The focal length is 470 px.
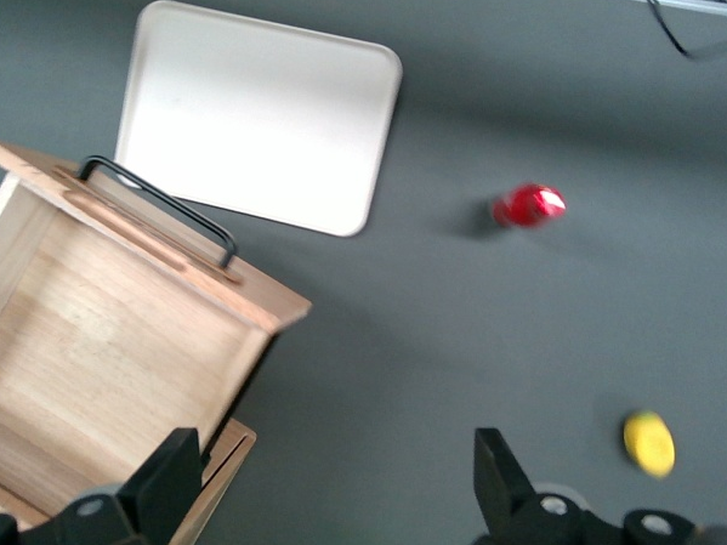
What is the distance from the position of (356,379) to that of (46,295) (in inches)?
16.13

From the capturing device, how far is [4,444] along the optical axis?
0.49 metres

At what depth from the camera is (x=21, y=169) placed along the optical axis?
1.296 feet

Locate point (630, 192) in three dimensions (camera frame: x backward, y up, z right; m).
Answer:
(-0.652, 0.112, 0.374)

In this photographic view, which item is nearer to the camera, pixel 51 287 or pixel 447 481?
pixel 51 287

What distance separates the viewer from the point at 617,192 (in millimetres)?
654

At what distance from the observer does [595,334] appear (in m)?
0.67

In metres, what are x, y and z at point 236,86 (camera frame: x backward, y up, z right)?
(-0.679, 0.271, -0.186)

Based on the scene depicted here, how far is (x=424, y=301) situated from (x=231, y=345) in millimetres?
300

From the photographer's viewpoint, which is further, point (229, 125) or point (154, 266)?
point (229, 125)

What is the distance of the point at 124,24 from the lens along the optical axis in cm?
68.5

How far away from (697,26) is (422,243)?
46.9 centimetres

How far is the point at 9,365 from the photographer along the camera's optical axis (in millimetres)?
507

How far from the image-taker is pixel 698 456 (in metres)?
0.67

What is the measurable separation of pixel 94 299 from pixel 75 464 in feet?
0.61

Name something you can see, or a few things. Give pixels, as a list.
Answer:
- handle (169,199)

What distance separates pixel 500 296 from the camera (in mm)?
675

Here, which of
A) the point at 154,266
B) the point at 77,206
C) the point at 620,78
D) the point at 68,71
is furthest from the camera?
the point at 68,71
